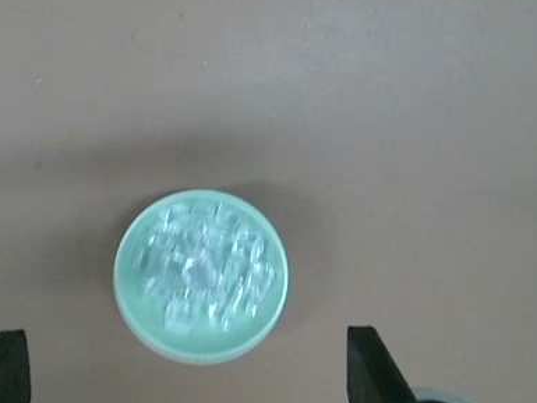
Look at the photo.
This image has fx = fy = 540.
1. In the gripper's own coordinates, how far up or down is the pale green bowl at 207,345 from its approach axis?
0.137 metres down.
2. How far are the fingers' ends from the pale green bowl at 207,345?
0.295 metres.
